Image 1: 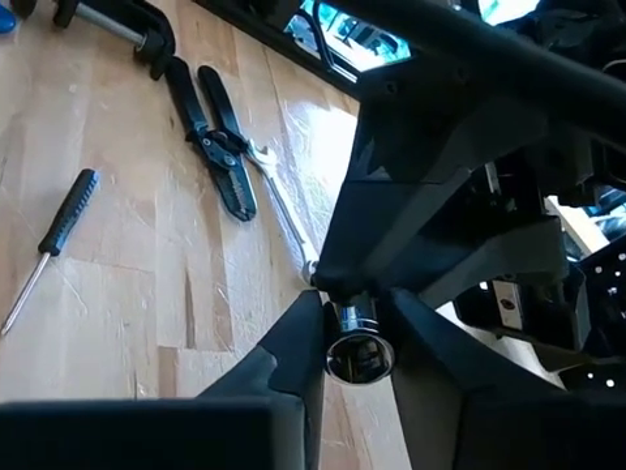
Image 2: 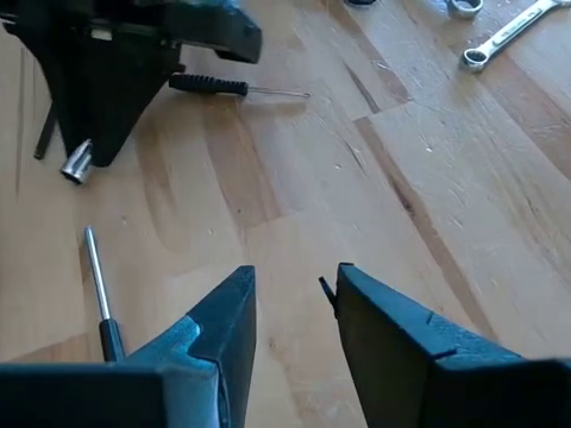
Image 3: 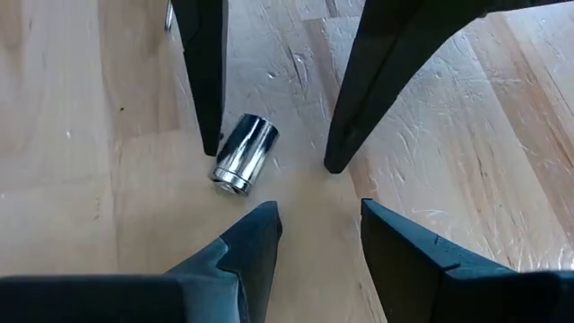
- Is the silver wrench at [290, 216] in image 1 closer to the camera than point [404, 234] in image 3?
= no
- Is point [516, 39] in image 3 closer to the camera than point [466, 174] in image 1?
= no
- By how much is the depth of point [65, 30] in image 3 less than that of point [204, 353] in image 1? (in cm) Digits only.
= 10.1
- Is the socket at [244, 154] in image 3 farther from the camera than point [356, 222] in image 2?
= no
